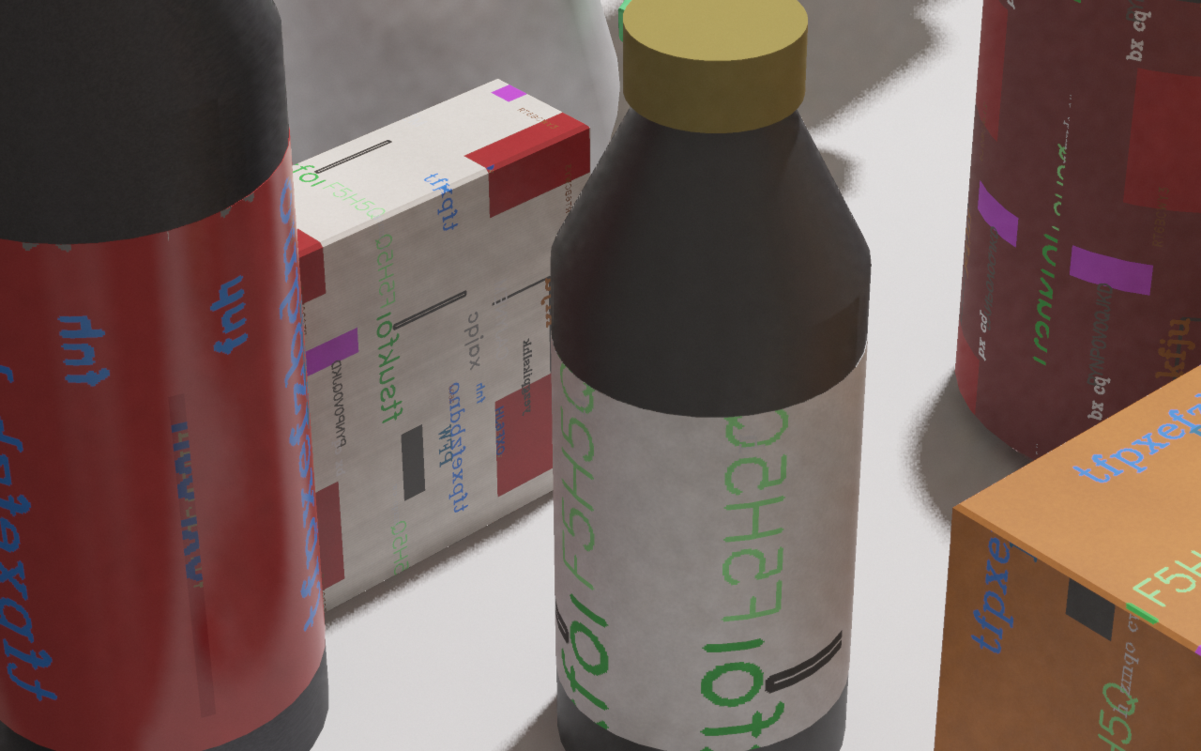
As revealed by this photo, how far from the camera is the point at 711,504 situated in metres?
0.492

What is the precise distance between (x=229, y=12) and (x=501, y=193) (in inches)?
4.37

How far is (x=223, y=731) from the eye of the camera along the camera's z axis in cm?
52.3

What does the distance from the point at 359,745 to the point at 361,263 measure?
3.56 inches

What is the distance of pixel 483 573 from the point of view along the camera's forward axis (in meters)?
0.591

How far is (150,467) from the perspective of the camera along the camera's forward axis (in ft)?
1.599

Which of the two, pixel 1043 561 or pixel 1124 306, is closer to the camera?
pixel 1043 561

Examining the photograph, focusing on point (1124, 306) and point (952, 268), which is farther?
point (952, 268)

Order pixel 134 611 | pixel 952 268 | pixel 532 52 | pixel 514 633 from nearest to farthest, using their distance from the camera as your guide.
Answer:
1. pixel 134 611
2. pixel 514 633
3. pixel 532 52
4. pixel 952 268

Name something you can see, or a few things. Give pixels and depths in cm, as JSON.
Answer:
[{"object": "bottle", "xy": [707, 401], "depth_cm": 48.0}]

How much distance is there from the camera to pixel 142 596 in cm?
50.1

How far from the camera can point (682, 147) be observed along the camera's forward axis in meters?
0.471

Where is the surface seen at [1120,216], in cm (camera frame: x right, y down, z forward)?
(10.2, -3.1, 57.2)

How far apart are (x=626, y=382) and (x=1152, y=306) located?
144 mm

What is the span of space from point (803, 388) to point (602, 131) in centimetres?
20.9

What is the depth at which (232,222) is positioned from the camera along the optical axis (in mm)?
473

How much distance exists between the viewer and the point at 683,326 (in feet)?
1.555

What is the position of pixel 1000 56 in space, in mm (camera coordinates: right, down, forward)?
(80, -64, 581)
